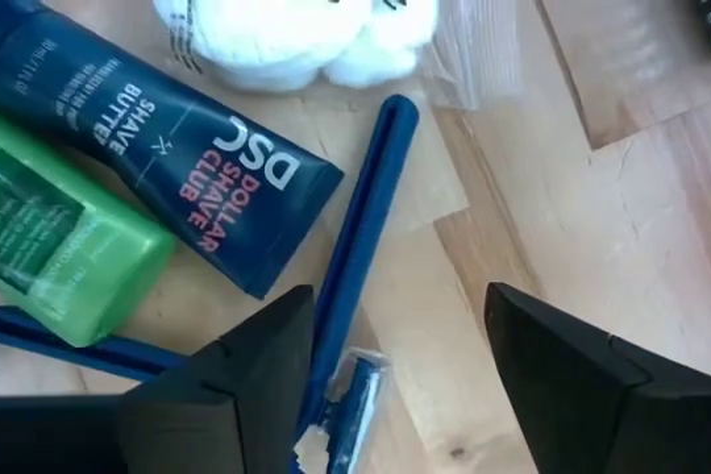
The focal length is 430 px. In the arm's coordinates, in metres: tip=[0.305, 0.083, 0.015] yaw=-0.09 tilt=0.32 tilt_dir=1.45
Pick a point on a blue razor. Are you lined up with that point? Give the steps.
Blue razor: at (364, 250)
Where the gripper would land: (401, 291)
Error right in the picture ≈ -0.012 m
Error up in the picture ≈ 0.013 m
Picture right, in the arm's axes = (cos(yaw), sin(yaw)) = (cos(-0.09), sin(-0.09)) = (0.996, -0.090)
Picture up, in the arm's axes = (-sin(yaw), cos(yaw)) = (0.090, 0.996)
Move = error right × picture right + error up × picture up = -0.012 × (0.996, -0.090) + 0.013 × (0.090, 0.996) = (-0.011, 0.014) m
New position = tip + move = (0.305, 0.083) + (-0.011, 0.014) = (0.294, 0.097) m
Length of the move = √((-0.011)² + 0.014²) = 0.018 m
Lined up (within 0.02 m)? 0.018 < 0.02, so yes
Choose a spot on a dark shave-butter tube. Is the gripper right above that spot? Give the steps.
Dark shave-butter tube: at (146, 157)
Where the gripper would land: (401, 291)
Error right in the picture ≈ -0.066 m
Error up in the picture ≈ 0.037 m
Picture right, in the arm's axes = (cos(yaw), sin(yaw)) = (cos(-0.09), sin(-0.09)) = (0.996, -0.090)
Picture up, in the arm's axes = (-sin(yaw), cos(yaw)) = (0.090, 0.996)
Move = error right × picture right + error up × picture up = -0.066 × (0.996, -0.090) + 0.037 × (0.090, 0.996) = (-0.062, 0.043) m
New position = tip + move = (0.305, 0.083) + (-0.062, 0.043) = (0.243, 0.126) m
Length of the move = √((-0.062)² + 0.043²) = 0.075 m
Lined up (within 0.02 m)? 0.075 ≥ 0.02, so no
